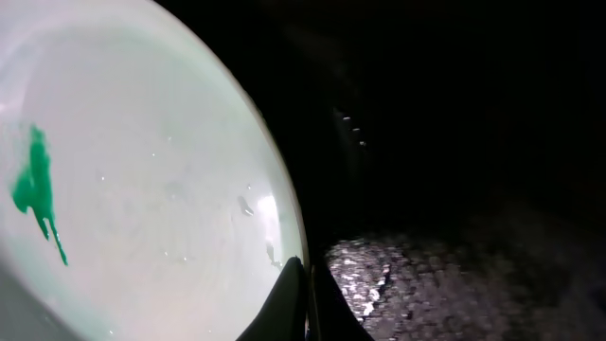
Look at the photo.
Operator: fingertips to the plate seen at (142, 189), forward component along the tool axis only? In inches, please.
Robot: 1.4 in
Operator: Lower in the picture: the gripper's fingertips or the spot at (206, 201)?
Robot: The gripper's fingertips
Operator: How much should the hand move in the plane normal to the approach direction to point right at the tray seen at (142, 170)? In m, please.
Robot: Left 0.063 m / up 0.020 m
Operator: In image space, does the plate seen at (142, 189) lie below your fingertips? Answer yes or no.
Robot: No
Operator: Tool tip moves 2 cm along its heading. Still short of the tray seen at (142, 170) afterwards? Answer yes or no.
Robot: Yes
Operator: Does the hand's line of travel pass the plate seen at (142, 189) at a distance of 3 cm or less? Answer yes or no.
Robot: No
